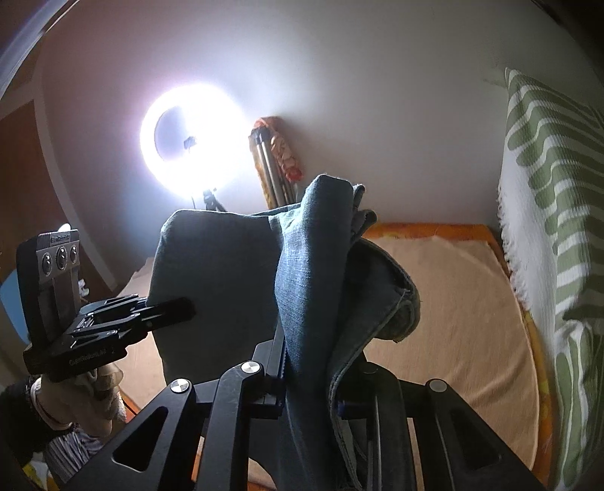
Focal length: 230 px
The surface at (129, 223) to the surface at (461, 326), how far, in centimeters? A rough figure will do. About 135 centimeters, straight-line.
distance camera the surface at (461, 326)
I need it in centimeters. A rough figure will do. Depth: 29 centimeters.
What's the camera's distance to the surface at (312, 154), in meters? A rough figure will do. The surface at (312, 154) sits about 0.52 meters away.
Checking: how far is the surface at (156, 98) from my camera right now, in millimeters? 492 millimeters or so.
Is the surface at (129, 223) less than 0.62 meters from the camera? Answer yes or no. no
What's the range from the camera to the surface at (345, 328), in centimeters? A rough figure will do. That's 8 centimeters.
